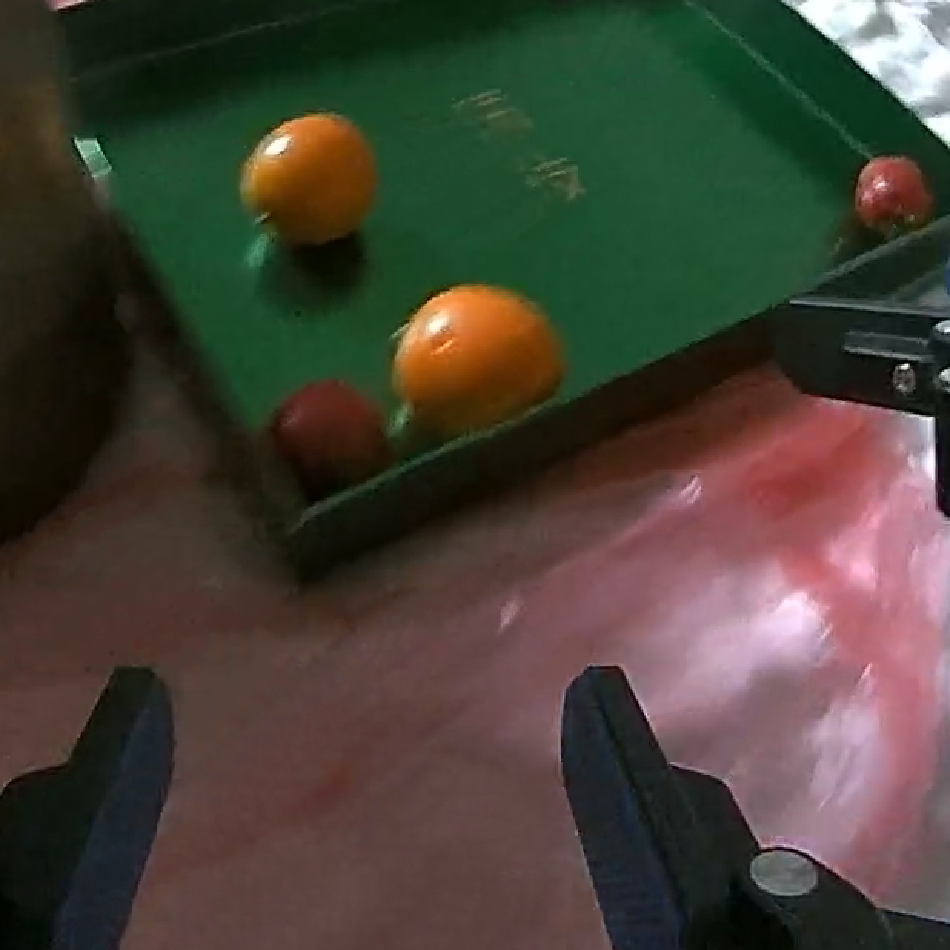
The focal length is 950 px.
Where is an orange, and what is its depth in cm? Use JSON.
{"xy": [477, 357], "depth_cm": 23.0}
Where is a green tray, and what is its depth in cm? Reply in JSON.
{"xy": [604, 128], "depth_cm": 33.3}
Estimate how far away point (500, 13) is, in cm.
37.1
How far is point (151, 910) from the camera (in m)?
0.168
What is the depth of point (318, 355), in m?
0.262
